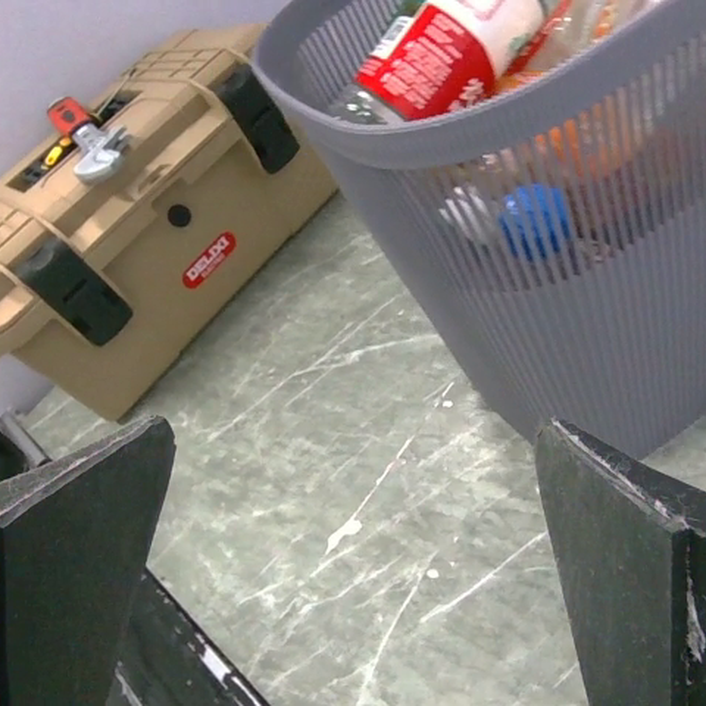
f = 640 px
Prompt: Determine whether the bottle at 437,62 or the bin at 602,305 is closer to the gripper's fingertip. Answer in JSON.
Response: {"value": "bin"}

